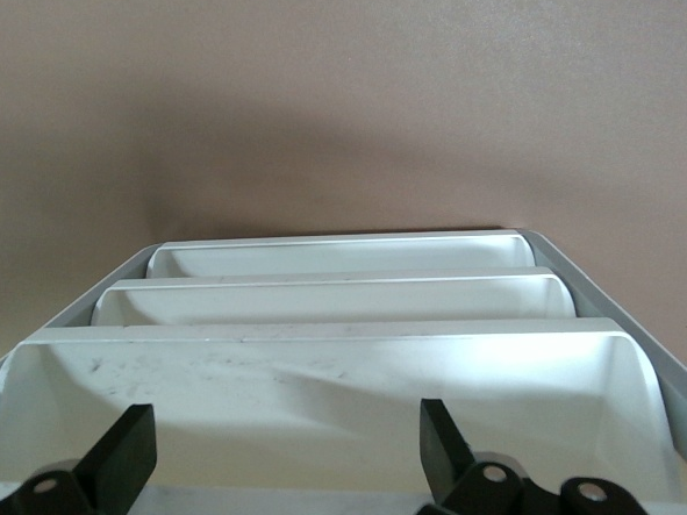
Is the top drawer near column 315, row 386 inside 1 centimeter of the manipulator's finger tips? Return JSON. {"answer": false}
